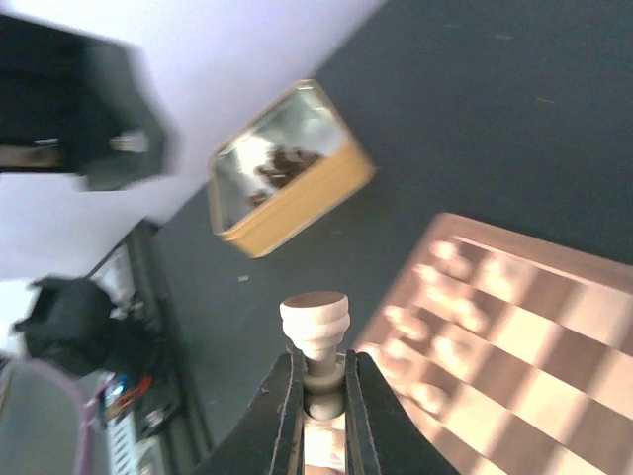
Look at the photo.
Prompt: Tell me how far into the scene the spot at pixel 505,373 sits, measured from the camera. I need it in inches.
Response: 9.4

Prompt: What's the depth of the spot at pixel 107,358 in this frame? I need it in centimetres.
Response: 41.5

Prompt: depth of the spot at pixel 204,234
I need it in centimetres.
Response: 57.2

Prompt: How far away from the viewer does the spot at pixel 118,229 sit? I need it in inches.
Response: 28.0

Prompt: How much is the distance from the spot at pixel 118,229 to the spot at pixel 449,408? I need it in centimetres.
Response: 65.8

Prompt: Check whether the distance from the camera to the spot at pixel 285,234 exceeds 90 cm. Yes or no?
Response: No

